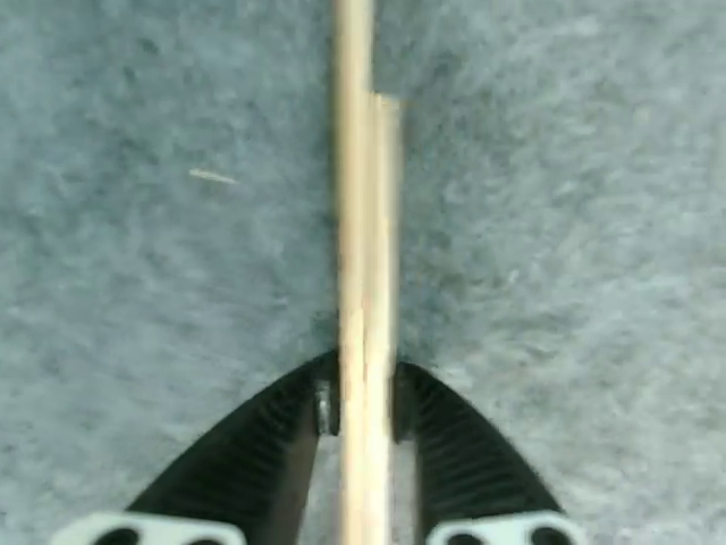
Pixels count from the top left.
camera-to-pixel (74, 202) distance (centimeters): 10.1
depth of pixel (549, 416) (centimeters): 12.1
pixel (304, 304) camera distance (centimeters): 11.3
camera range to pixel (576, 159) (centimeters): 10.2
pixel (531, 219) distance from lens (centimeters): 10.6
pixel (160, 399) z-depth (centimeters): 11.8
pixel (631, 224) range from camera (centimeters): 10.6
